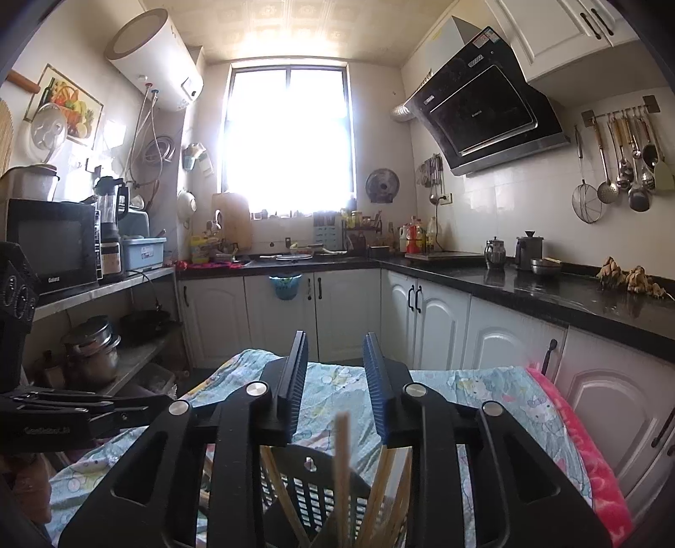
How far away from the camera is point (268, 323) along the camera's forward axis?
1.49m

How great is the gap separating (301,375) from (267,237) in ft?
6.54

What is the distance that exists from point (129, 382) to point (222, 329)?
69.0cm

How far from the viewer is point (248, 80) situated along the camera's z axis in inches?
73.61

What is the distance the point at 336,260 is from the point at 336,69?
2019mm

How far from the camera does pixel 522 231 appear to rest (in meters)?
1.04

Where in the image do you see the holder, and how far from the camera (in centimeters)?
[312,489], 17.0 centimeters

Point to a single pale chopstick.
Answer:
(342, 455)

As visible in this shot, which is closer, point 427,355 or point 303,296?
point 427,355

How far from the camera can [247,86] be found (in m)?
1.87

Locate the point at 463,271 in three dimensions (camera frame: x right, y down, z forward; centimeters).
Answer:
(52.2, -2.3, 97.4)

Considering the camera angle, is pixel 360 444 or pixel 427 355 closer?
pixel 360 444

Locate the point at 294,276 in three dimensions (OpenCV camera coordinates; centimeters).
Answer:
(-23.6, 0.0, 146.6)

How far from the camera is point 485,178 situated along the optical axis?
1274mm

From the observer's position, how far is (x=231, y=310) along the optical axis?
1.44 m

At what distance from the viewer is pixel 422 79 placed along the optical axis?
1.68 m

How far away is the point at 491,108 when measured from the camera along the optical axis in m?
0.88

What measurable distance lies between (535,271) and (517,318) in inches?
12.73

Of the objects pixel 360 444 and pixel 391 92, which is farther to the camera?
pixel 391 92
